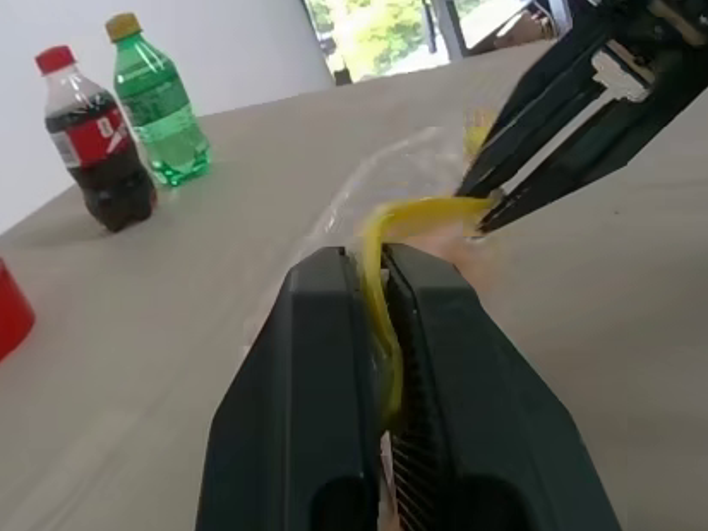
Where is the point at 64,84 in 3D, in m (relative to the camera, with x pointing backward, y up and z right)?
(-0.516, 0.145, -0.232)

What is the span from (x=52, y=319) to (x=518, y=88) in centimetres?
38.0

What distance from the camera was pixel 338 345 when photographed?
0.071 metres

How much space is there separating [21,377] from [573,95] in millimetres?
359

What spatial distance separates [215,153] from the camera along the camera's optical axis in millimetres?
683

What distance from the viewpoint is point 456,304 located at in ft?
0.253

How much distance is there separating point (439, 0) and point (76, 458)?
4.171 ft

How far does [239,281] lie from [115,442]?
0.131 metres

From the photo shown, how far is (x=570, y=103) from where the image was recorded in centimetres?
19.6

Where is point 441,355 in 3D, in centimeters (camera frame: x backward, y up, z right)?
(-7.0, -0.9, 0.9)

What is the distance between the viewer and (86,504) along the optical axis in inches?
10.97

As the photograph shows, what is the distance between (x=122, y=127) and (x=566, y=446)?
1.779 feet

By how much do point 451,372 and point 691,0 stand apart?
0.155 metres

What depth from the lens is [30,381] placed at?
1.297 ft

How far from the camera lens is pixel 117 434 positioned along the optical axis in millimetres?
315

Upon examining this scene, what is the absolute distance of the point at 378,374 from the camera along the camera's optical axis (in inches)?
3.04

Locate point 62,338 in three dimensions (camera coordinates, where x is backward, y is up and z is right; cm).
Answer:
(-43.4, -4.8, -19.1)

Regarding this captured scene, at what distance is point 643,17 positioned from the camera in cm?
18.5
